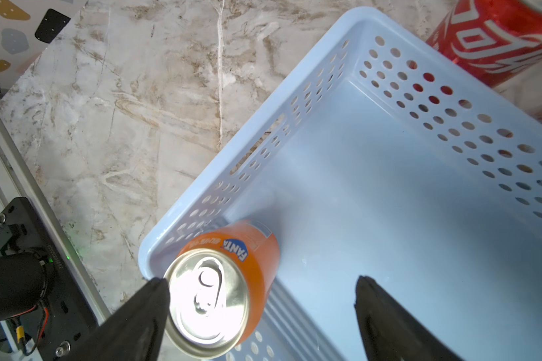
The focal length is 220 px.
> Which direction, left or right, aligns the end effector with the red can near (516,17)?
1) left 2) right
2
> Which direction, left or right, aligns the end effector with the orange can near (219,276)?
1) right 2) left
2
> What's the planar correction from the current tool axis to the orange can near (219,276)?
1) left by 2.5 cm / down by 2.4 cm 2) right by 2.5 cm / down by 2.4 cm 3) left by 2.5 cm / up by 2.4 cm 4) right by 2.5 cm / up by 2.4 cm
1
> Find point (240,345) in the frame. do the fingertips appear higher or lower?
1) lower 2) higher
2
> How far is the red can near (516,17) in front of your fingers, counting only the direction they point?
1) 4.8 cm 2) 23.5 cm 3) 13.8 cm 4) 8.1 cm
4
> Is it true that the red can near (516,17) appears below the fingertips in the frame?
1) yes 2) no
2
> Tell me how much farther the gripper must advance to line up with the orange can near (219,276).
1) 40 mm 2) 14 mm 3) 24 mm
3
